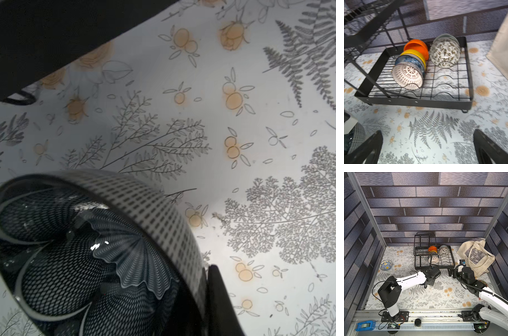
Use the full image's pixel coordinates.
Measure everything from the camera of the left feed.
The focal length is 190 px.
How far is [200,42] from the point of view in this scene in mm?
141

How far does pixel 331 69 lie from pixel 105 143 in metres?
0.183

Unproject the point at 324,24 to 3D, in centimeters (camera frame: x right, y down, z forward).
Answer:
(11.0, -9.6, 11.7)

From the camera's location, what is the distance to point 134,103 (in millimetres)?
160

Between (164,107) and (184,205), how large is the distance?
77 mm

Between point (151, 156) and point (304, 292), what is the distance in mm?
161

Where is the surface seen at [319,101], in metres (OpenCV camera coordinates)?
(0.111, -0.046, 0.122)

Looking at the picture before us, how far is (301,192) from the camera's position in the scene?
0.131 m

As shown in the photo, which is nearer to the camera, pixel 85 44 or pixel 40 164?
pixel 85 44

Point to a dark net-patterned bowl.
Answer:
(90,252)

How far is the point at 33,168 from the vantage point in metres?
0.191

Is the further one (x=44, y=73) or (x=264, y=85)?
(x=44, y=73)

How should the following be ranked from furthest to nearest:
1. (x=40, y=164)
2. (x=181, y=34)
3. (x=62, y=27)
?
1. (x=40, y=164)
2. (x=181, y=34)
3. (x=62, y=27)

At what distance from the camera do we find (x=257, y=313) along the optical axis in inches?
5.85

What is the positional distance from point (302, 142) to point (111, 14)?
150 mm

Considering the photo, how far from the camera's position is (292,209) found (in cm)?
13.3

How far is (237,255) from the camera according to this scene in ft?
0.488

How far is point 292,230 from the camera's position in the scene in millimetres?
135
